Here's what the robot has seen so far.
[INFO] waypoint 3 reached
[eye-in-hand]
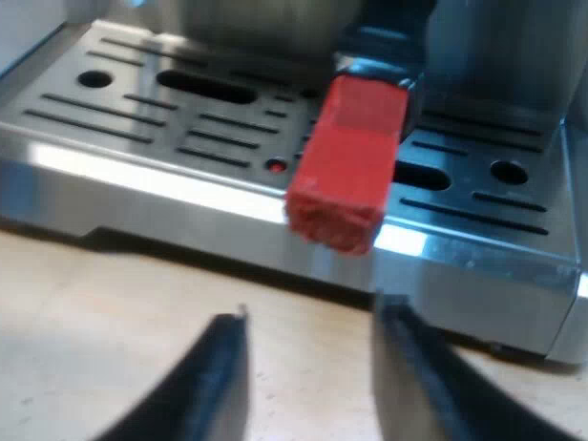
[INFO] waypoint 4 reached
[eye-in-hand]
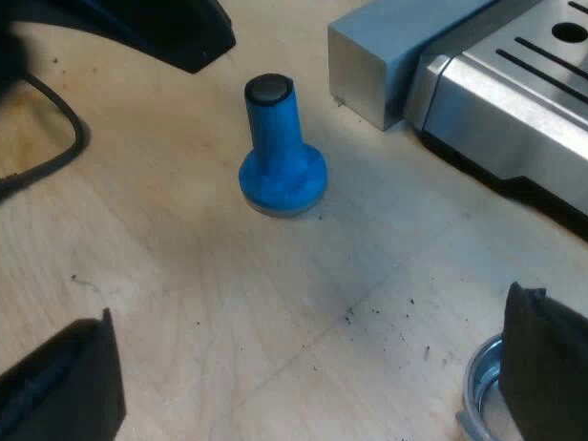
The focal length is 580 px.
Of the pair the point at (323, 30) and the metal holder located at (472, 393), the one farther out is the point at (323, 30).
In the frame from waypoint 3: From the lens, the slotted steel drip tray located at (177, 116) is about 30.8 centimeters away.
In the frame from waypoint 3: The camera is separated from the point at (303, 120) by 31.7 centimeters.
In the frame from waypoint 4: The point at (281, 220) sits 32.6 centimeters from the camera.
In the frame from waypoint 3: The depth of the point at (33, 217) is 29.7 centimeters.
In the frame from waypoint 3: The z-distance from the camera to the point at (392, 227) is 26.4 centimeters.
